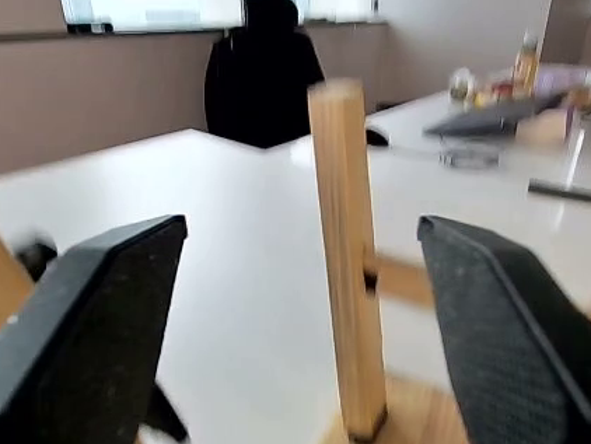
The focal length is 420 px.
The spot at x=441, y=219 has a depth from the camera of 3.7 in.
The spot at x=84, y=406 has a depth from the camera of 2.6 in.
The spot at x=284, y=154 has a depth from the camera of 30.8 in.
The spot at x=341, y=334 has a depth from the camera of 8.8 in.
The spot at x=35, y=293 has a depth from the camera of 2.7 in.
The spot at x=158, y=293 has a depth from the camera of 3.5 in.
